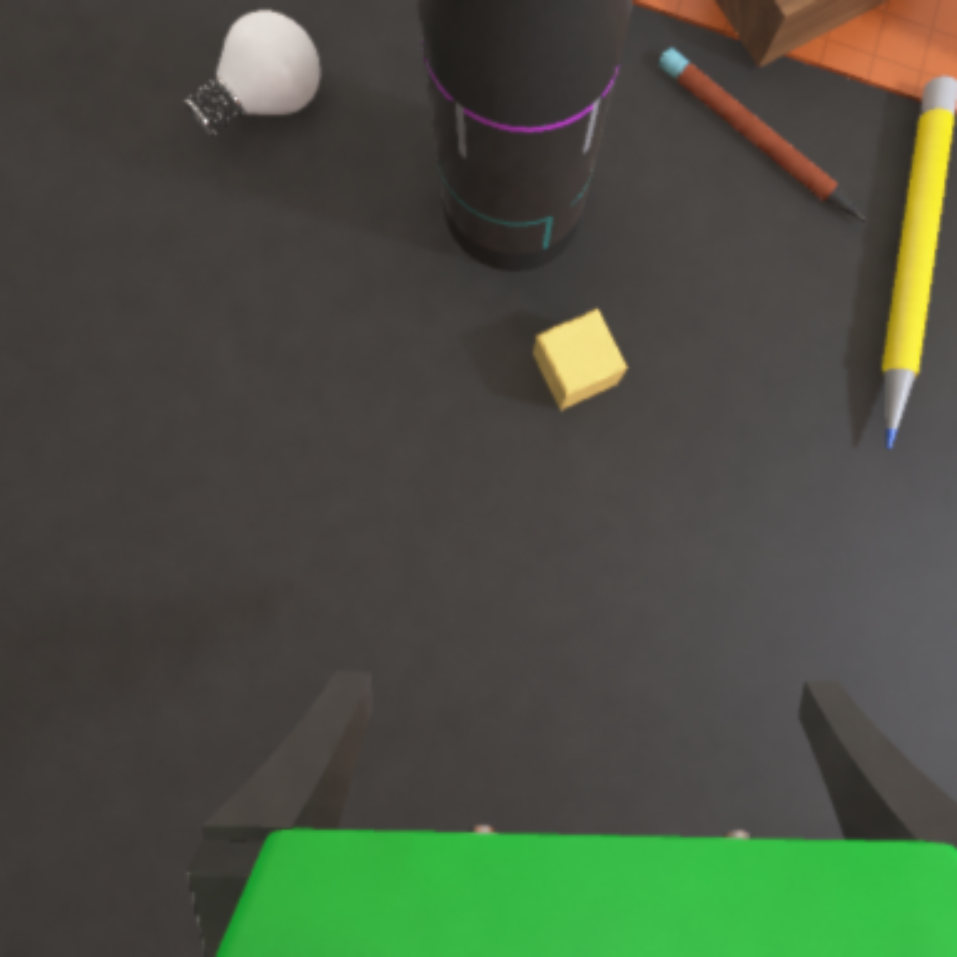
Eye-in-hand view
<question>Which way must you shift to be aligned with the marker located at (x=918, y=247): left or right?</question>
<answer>Right.</answer>
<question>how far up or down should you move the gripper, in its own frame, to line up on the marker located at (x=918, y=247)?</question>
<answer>Up by 75 mm.</answer>
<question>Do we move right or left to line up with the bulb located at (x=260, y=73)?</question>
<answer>Left.</answer>
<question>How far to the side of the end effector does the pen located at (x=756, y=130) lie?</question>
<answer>Right by 70 mm.</answer>
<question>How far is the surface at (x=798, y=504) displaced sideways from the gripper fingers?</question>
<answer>Right by 82 mm.</answer>
